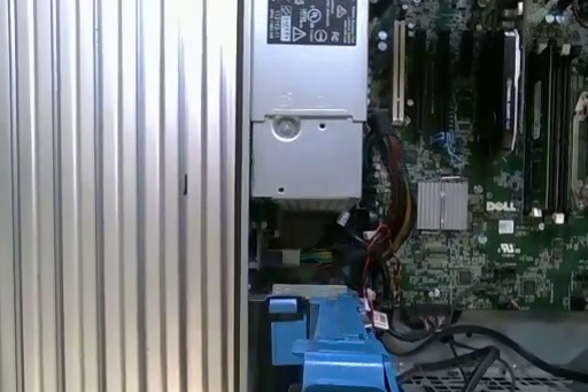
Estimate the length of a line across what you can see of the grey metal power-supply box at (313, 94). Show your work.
Physical span ~ 6.5 cm
Edges: (250, 94), (366, 95)
Apparent span = sqrt((366 - 250)**2 + (95 - 94)**2) = 116 px
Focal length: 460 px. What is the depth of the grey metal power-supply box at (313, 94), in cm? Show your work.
Depth = focal length * physical span / apparent span = 460 * 6.5 / 116 = 25.8 cm
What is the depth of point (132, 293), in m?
0.420
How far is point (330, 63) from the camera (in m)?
0.252
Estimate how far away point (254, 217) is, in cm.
28.4
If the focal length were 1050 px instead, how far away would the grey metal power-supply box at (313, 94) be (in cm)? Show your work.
Depth = focal length * physical span / apparent span = 1050 * 6.5 / 116 = 58.8 cm
